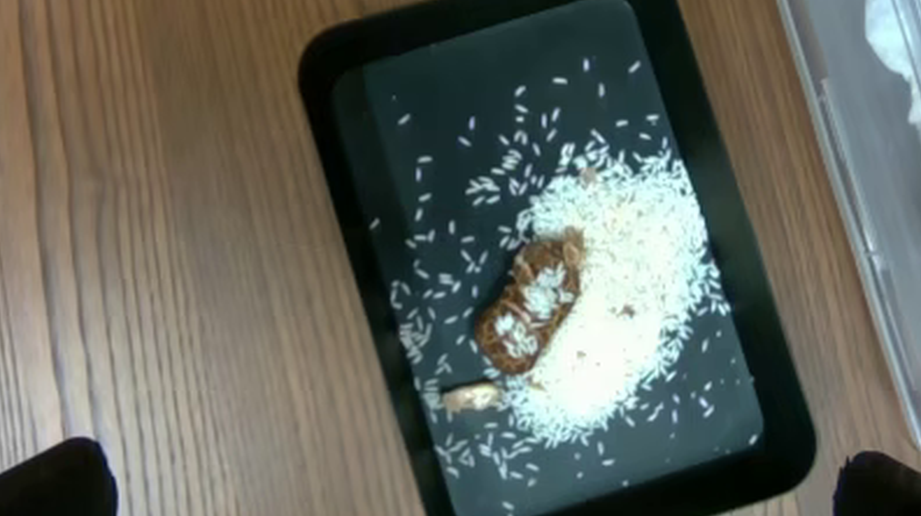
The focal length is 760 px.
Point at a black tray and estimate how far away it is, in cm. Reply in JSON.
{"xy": [431, 124], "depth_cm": 39.5}
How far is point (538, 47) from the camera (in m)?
0.398
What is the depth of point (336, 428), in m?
0.388
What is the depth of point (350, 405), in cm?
38.9
